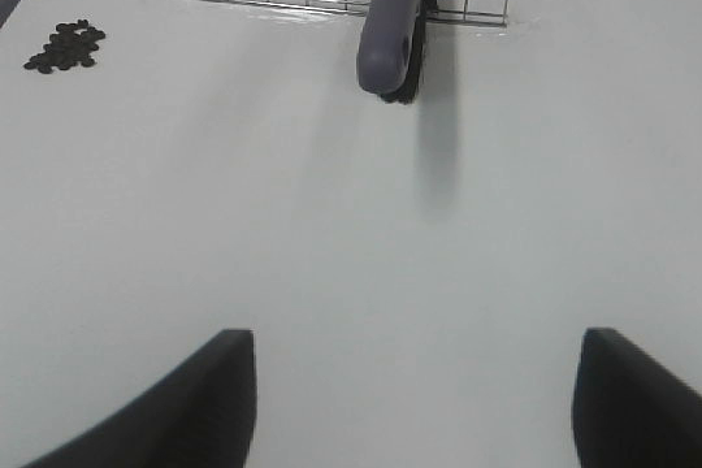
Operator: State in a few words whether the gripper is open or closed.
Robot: It is open.
Operator: camera to the brush at (397, 9) distance pls
(in centimeters)
Robot: Roughly 36.8 cm.
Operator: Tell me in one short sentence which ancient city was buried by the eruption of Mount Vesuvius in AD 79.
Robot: Pompeii was buried by the eruption of Mount Vesuvius in AD 79.
Operator: Give the horizontal offset in the image from the fingertips to the brush at (397, 9). (in centimeters)
Robot: 0.5 cm to the left or so.
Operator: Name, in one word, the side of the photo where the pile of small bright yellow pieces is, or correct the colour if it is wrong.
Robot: Black
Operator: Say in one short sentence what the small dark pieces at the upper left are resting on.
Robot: The small dark pieces are resting on a white surface.
